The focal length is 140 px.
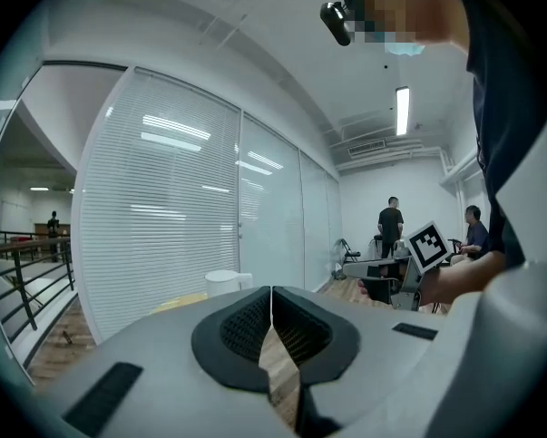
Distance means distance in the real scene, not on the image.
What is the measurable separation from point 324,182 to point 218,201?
2427mm

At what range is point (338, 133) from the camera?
293.7 centimetres

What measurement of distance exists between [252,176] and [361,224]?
3.378 meters

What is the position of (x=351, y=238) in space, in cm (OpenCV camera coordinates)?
(217.7, 55.7, 351.0)

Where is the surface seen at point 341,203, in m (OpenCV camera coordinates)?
(1.983, -0.450, 3.746)

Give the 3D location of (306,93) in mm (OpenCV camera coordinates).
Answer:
(614, -2318, 1971)

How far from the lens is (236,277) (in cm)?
51.6

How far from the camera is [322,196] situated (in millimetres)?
2625

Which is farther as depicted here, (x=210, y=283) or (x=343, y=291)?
(x=343, y=291)

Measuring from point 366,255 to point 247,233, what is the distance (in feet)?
11.537

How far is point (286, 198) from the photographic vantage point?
5.563 ft

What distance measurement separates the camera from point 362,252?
3.301m

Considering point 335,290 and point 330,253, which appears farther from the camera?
point 330,253

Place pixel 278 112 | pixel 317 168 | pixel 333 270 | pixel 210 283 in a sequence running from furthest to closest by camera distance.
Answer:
pixel 333 270
pixel 317 168
pixel 278 112
pixel 210 283

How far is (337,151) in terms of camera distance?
3481 millimetres

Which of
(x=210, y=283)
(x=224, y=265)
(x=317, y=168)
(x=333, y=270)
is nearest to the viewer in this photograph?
(x=210, y=283)

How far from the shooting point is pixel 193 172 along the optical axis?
2.928 ft

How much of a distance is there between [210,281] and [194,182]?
29.12 inches

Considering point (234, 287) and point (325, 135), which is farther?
point (325, 135)

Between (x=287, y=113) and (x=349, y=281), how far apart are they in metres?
3.320

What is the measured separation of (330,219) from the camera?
288.4 cm

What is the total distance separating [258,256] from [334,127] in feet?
10.745

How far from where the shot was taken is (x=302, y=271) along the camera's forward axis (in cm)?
187.0
